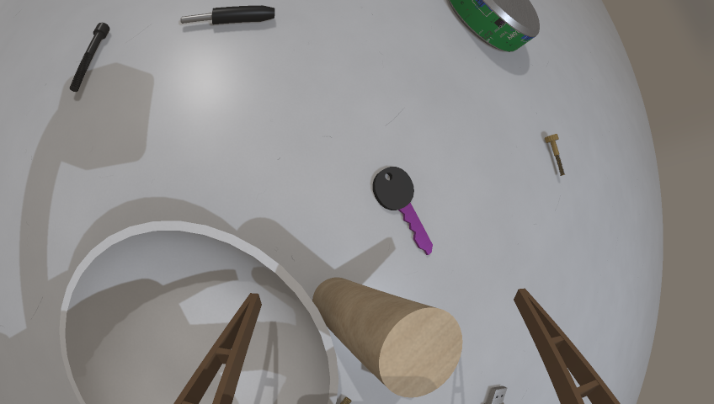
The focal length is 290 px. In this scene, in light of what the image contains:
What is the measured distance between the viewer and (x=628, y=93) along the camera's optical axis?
36.9cm

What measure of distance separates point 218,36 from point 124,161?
0.259 ft

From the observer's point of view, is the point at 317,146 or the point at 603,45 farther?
the point at 603,45

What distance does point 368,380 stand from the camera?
0.121 meters

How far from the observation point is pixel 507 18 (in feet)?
0.520

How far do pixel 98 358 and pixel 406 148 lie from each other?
0.175m

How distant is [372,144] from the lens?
14.0 cm

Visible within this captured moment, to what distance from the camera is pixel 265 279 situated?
9.7 centimetres

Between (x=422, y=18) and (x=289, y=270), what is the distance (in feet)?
0.602

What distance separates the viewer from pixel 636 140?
329 millimetres

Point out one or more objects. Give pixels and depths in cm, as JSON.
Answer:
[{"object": "key", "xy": [400, 200], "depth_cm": 13.7}, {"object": "can", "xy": [499, 21], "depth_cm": 16.2}, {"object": "plug", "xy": [234, 14], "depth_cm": 11.7}, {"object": "bolt", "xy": [89, 55], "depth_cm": 8.9}, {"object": "bowl", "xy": [177, 314], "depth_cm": 9.5}, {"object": "cylinder", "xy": [391, 335], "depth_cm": 5.4}]

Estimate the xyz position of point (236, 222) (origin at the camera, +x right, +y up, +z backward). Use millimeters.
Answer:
(-51, -9, -113)

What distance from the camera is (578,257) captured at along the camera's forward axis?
194mm

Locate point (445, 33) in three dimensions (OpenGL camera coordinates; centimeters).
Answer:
(6.4, 12.2, -17.6)

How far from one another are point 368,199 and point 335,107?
0.160 feet

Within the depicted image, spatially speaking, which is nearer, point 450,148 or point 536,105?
point 450,148

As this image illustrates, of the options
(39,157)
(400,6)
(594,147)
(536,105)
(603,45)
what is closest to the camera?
(39,157)

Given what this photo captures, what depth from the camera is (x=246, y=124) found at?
0.396ft
